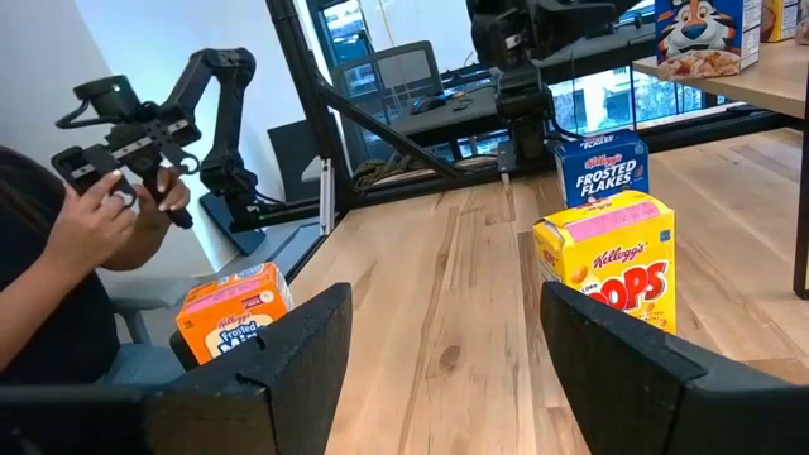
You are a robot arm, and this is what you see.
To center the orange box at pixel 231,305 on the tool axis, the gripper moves 0.141 m left and 0.100 m down.
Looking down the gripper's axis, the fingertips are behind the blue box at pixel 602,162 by 0.276 m.
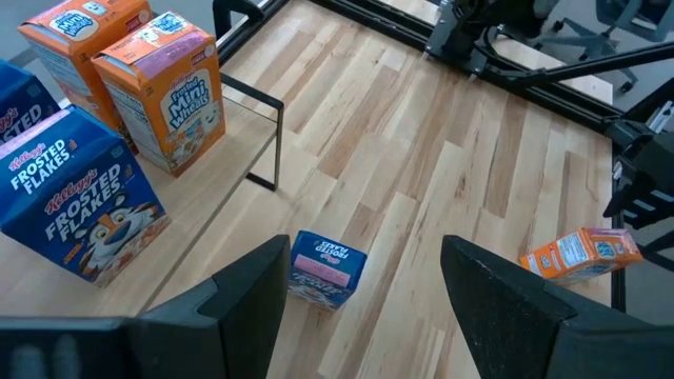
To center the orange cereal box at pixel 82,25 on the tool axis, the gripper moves 0.182 m left and 0.083 m up.
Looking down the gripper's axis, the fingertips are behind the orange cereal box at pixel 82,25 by 0.153 m.
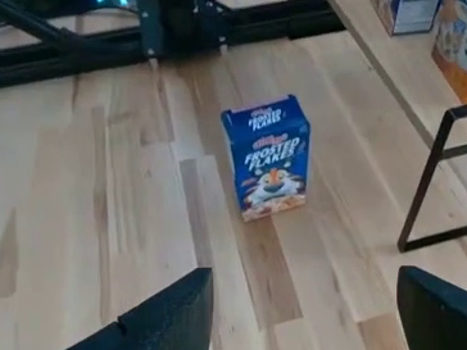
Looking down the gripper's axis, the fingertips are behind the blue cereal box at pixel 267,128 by 0.271 m.
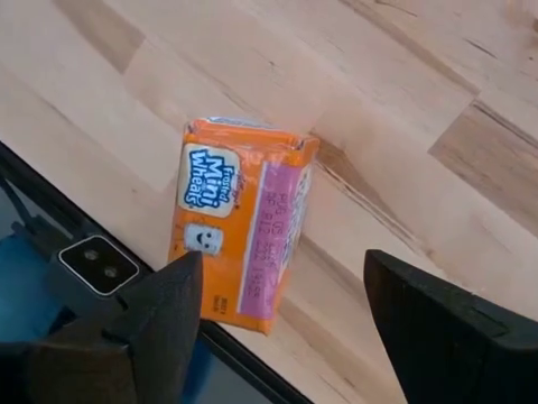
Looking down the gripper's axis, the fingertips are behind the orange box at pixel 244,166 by 0.019 m.
